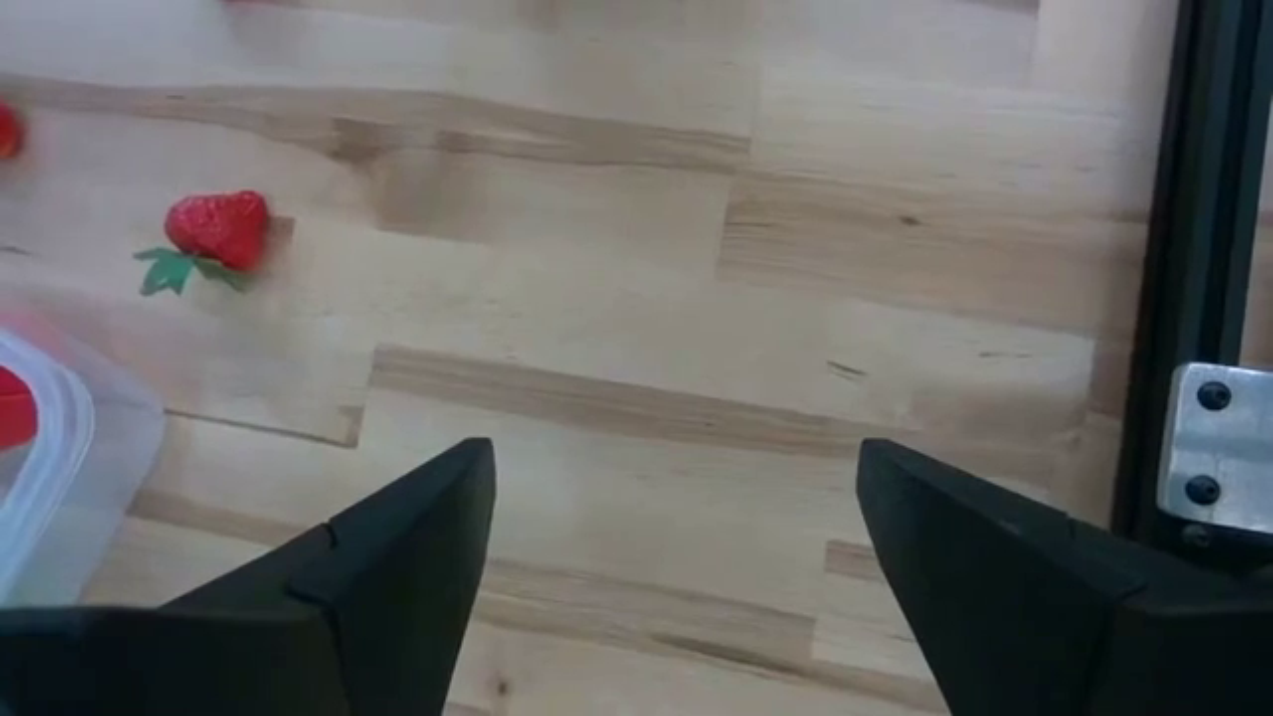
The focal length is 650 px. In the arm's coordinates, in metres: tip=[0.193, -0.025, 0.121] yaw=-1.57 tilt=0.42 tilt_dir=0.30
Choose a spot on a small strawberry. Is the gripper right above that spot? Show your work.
Small strawberry: pixel (219, 221)
Going straight down, the gripper lands at: (708, 421)
Offset right in the image ≈ -0.183 m
Offset up in the image ≈ 0.074 m
Image right, in the arm's axes = (cos(yaw), sin(yaw)) = (cos(-1.57), sin(-1.57)) = (0.001, -1.000)
Image up, in the arm's axes = (-sin(yaw), cos(yaw)) = (1.000, 0.001)
Move = offset right × image right + offset up × image up = -0.183 × (0.001, -1.000) + 0.074 × (1.000, 0.001) = (0.074, 0.183) m
Target = tip + move = (0.193, -0.025) + (0.074, 0.183) = (0.267, 0.158) m
Length of the move = √(0.074² + 0.183²) = 0.197 m
Lined up (within 0.02 m)? 0.197 ≥ 0.02, so no
